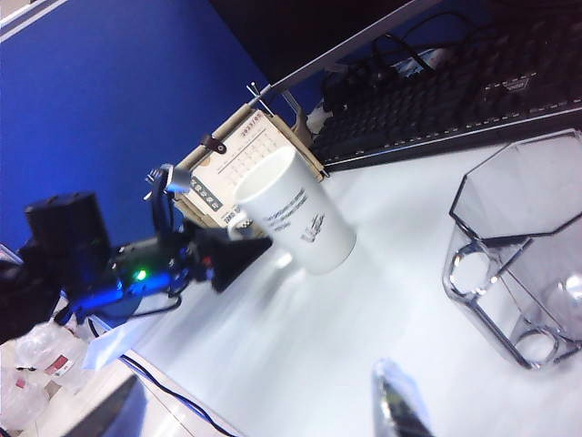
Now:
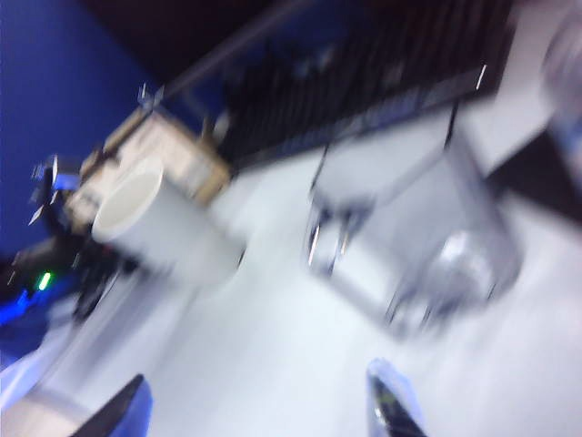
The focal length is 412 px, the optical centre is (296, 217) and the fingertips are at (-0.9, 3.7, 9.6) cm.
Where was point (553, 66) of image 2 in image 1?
out of view
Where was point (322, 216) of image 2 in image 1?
[464, 244]
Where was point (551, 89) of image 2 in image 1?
out of view
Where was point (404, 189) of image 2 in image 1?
[561, 229]
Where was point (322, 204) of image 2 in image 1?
[467, 235]
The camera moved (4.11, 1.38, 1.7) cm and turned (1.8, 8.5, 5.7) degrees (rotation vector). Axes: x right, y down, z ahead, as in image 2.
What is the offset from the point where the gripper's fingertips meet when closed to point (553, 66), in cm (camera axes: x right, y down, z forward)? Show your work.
Same point in image 1: out of view, so can't triangulate
Estimated depth ≈ 18.2 cm
Right of the camera = (x - centre x) * depth / focal length = (553 - 296) * 18.2 / 412 = 11.4 cm
Down from the camera = (y - centre y) * depth / focal length = (66 - 217) * 18.2 / 412 = -6.7 cm
Offset = (right, down, depth) - fingertips = (11.4, -6.7, 18.2) - (-0.9, 3.7, 9.6) = (12.3, -10.4, 8.6) cm
Between the fingers? no
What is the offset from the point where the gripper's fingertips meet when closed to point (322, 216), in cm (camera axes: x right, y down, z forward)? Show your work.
Same point in image 1: (464, 244)
Lens distortion: small
With the camera's turn undone = (464, 244) rotated by (-1.8, -8.5, -5.7) degrees = (399, 242)
Parallax in x = 399 - 322 = 77 px
Pixels from centre = 399 - 296 = 103 px
Depth = (focal length * move right - pixels from centre * move ahead) / parallax = (412 * 4.11 - 103 * 1.7) / 77 = (1693.32 - 175.1) / 77 = 1518.22 / 77 = 19.7 cm
Right of the camera = (x - centre x) * depth / focal length = (322 - 296) * 19.7 / 412 = 1.2 cm
Down from the camera = (y - centre y) * depth / focal length = (216 - 217) * 19.7 / 412 = 0.0 cm
Offset = (right, down, depth) - fingertips = (1.2, 0.0, 19.7) - (-0.9, 3.7, 9.6) = (2.1, -3.7, 10.1) cm
Between the fingers? no
